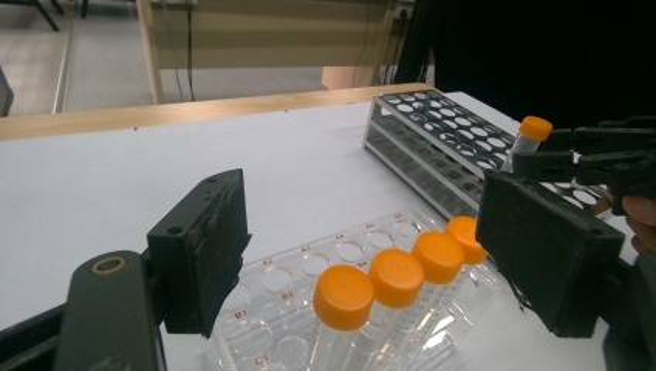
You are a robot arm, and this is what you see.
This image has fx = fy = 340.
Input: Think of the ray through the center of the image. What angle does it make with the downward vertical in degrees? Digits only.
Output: 54
